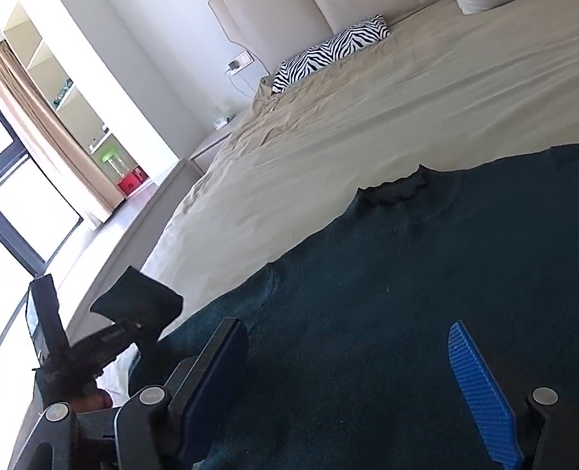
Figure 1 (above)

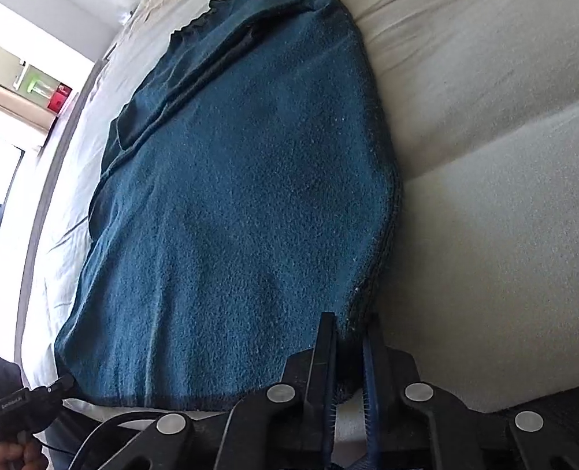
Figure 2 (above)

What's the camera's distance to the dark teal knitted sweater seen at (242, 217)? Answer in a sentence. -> Seen from the camera, the dark teal knitted sweater seen at (242, 217) lies at a depth of 26.5 cm.
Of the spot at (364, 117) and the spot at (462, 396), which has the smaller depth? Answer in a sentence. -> Of the spot at (364, 117) and the spot at (462, 396), the one in front from the camera's view is the spot at (462, 396).
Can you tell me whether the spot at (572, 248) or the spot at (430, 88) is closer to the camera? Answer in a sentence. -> Of the spot at (572, 248) and the spot at (430, 88), the one in front from the camera's view is the spot at (572, 248).
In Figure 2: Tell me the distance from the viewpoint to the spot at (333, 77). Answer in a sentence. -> Looking through the camera, the spot at (333, 77) is about 24.8 cm away.
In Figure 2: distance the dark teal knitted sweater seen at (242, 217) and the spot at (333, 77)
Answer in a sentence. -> A straight line from the dark teal knitted sweater seen at (242, 217) to the spot at (333, 77) would be 12.5 cm long.
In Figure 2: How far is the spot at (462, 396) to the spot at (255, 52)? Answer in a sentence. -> Going straight from the spot at (462, 396) to the spot at (255, 52) covers 36.3 cm.
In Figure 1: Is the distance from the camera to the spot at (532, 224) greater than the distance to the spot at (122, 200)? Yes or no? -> No.
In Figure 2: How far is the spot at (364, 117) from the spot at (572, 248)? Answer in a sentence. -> The 3D distance between the spot at (364, 117) and the spot at (572, 248) comes to 14.4 cm.
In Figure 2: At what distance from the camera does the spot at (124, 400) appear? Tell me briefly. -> The spot at (124, 400) is at a depth of 30.8 cm.
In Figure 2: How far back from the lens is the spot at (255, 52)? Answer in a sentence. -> The camera is separated from the spot at (255, 52) by 35.0 cm.
